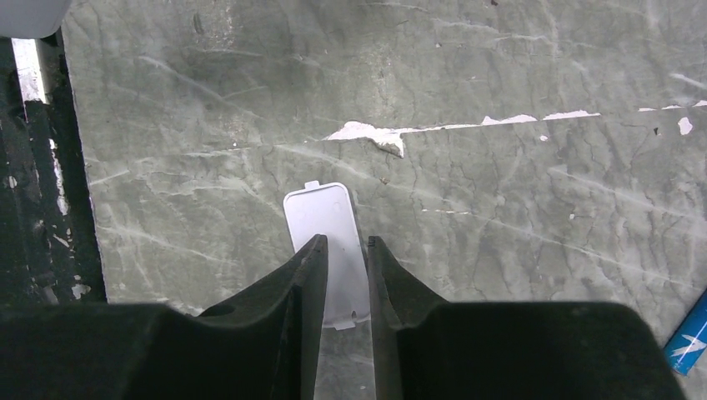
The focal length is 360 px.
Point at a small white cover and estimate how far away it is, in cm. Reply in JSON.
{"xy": [318, 206], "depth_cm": 15.2}
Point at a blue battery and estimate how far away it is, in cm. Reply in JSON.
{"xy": [685, 346], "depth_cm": 15.4}
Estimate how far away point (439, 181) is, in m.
0.153
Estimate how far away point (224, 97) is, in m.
0.148
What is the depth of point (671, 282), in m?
0.159
